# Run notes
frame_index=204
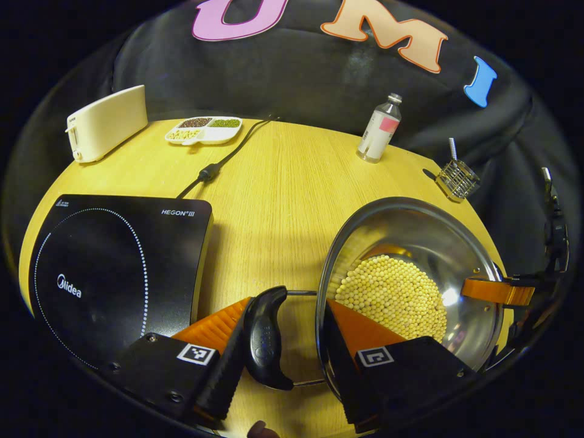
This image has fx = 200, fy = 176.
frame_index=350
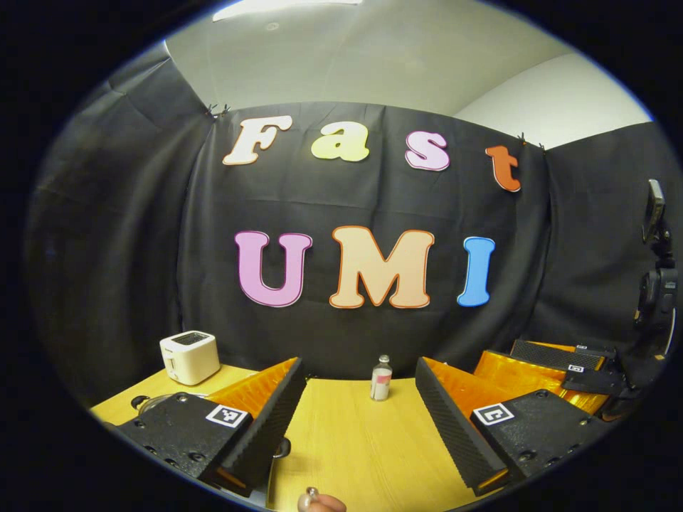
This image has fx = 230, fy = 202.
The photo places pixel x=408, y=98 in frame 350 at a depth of 1118 mm.
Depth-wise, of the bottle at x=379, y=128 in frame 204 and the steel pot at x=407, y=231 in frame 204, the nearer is the steel pot.
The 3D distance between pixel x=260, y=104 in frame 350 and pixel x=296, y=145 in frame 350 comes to 838 mm.
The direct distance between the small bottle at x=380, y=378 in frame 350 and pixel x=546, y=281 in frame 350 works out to 783 mm.
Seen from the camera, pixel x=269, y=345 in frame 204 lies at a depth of 81 mm.
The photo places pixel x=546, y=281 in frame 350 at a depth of 647 mm.
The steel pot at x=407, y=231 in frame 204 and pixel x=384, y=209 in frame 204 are 61 mm apart.
